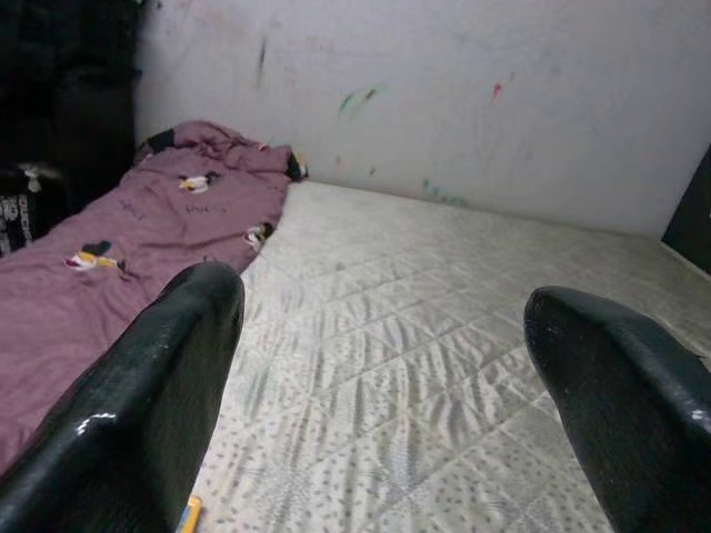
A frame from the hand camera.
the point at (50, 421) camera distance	57 mm.
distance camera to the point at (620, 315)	77 mm.
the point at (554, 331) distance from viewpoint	90 mm.
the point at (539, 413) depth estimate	697 mm.
